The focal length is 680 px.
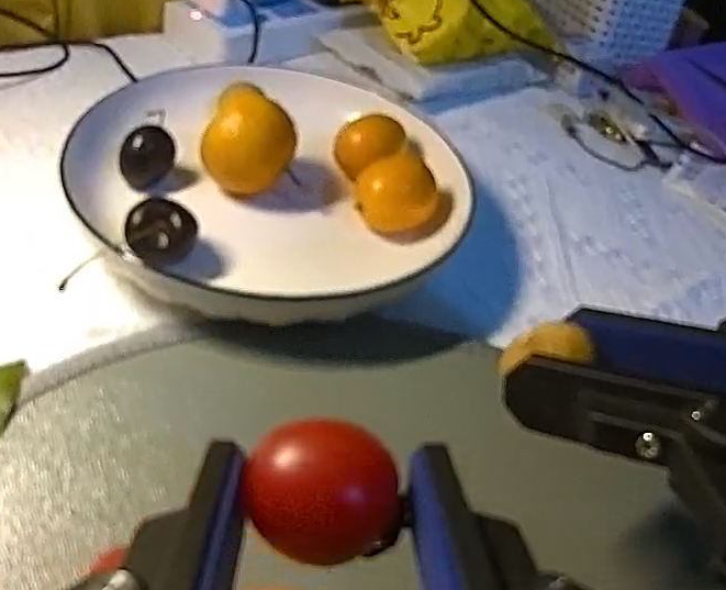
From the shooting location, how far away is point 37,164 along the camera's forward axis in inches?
11.57

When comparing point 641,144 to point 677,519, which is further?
point 641,144

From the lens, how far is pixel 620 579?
0.19 metres

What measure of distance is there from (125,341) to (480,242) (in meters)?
0.17

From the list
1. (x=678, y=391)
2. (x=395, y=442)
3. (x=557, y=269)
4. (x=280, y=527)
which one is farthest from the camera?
(x=557, y=269)

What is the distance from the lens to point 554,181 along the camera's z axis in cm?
36.7

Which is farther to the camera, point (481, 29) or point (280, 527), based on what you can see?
point (481, 29)

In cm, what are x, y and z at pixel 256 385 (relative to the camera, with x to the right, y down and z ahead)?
(-3.6, 3.0, 22.4)

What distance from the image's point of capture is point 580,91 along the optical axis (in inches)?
18.13

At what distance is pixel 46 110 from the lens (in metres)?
0.33

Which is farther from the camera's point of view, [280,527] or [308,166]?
[308,166]

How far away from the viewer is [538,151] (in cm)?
39.1

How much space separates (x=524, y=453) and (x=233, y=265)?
0.429 feet

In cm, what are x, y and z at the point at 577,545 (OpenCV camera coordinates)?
(7.0, 8.1, 20.1)

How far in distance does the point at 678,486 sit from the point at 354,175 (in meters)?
0.22

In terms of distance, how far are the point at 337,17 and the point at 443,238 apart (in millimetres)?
234

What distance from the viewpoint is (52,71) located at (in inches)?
14.31

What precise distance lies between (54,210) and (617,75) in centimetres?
40.0

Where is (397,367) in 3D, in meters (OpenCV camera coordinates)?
(0.012, 0.026, 0.242)

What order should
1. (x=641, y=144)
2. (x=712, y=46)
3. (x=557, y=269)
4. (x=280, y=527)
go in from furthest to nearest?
(x=712, y=46)
(x=641, y=144)
(x=557, y=269)
(x=280, y=527)

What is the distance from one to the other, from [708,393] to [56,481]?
0.573 feet

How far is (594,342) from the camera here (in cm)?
16.5

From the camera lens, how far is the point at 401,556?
7.40 inches
